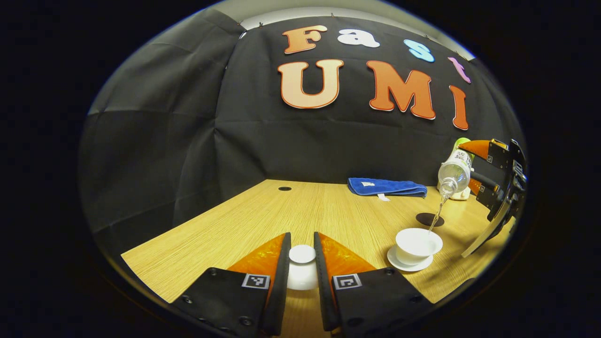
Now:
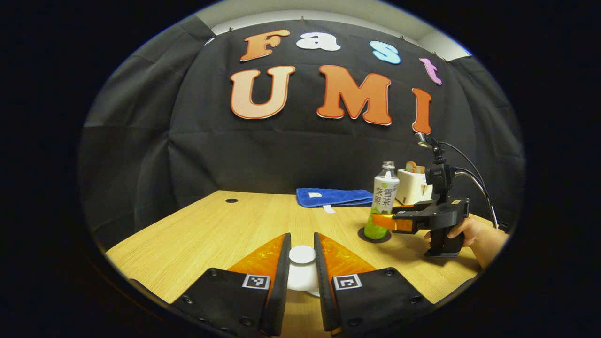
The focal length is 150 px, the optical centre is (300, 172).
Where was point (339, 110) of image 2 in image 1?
[389, 103]
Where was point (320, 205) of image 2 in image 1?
[375, 193]
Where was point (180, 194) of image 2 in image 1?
[228, 183]
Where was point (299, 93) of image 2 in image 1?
[348, 86]
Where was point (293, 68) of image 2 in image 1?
[341, 62]
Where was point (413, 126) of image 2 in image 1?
[453, 122]
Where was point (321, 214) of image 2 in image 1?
[377, 202]
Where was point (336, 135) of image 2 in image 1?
[387, 127]
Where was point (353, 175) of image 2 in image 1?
[402, 166]
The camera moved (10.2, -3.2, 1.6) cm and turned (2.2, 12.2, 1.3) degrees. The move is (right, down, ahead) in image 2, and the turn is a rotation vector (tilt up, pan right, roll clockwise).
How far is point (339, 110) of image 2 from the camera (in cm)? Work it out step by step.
Same point in image 1: (389, 103)
Lens distortion: too large to triangulate
Depth: about 60.7 cm
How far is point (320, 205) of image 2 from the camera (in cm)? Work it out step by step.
Same point in image 1: (375, 193)
Lens distortion: too large to triangulate
Depth: about 58.6 cm
